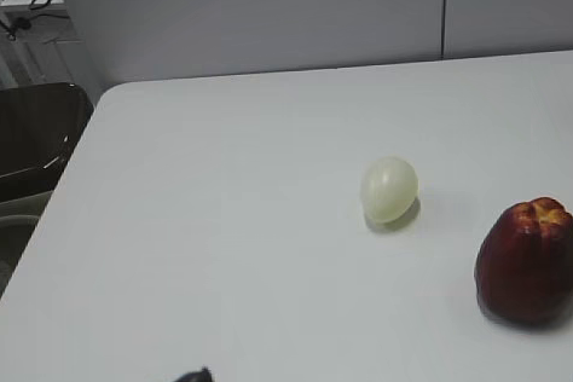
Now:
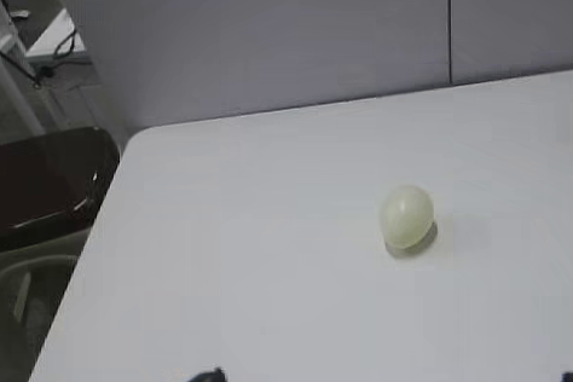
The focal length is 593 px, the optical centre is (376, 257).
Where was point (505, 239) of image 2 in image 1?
[489, 220]
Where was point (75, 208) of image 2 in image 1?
[45, 166]
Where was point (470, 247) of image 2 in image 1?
[453, 225]
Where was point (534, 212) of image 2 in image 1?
[520, 193]
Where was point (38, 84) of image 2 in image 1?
[12, 35]
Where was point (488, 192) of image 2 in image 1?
[475, 171]
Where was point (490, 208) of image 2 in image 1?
[475, 187]
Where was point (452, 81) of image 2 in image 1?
[444, 54]
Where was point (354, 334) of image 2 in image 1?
[328, 309]
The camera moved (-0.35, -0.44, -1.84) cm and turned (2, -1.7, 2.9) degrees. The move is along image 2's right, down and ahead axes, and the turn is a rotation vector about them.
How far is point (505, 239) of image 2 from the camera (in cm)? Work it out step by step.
Same point in image 1: (489, 220)
Lens distortion: small
Corrected for the turn = (489, 220) rotated by (-2, 1.7, -2.9) degrees = (506, 234)
Shift in y = 234 - 239 = -5 px, too small to triangulate
Estimated depth ≈ 52.3 cm
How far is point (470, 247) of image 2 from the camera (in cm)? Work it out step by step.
Same point in image 1: (453, 225)
Lens distortion: small
Corrected for the turn = (453, 225) rotated by (-2, 1.7, -2.9) degrees = (470, 241)
Shift in y = 241 - 247 = -6 px, too small to triangulate
Estimated depth ≈ 52.3 cm
